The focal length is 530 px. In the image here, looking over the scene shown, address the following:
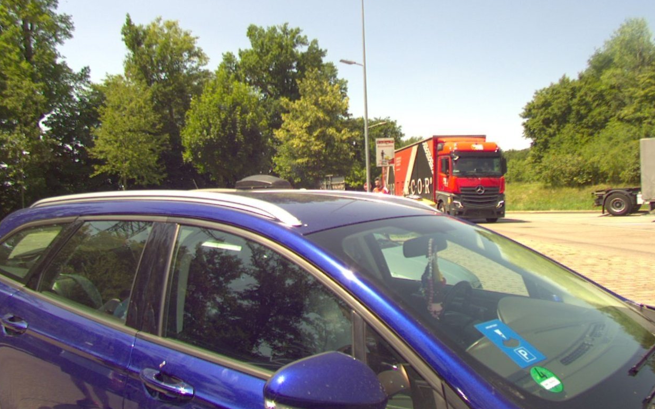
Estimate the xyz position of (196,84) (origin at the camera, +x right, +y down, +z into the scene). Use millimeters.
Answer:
(-15068, -13321, 58961)

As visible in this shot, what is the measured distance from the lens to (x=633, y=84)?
45.3m

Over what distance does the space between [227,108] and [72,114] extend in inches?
480

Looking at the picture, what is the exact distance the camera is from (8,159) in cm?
2801

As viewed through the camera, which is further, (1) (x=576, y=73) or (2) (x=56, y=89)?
(1) (x=576, y=73)

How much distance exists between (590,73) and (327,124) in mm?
45066

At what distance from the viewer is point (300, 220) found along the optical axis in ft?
8.45

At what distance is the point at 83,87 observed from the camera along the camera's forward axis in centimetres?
4152

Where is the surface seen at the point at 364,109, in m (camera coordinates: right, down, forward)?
(1.84, -4.76, 27.23)

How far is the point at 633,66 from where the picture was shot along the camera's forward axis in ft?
147

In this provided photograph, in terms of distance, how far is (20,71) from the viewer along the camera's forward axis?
97.7 feet

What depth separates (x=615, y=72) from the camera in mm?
44925

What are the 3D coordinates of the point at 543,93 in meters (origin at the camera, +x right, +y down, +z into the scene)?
(19.29, -9.72, 48.99)

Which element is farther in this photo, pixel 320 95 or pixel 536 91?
pixel 536 91

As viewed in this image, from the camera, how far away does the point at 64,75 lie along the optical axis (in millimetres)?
41110

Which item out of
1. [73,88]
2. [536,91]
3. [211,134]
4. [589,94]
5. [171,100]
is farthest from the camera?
[536,91]

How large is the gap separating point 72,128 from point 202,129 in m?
10.6

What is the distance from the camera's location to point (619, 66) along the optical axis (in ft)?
146

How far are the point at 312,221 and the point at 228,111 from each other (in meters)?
33.5

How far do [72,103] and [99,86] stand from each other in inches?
323

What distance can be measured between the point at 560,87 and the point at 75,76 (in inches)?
1670

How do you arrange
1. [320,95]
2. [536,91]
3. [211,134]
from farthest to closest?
[536,91] > [211,134] > [320,95]

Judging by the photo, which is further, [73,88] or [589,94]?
[589,94]
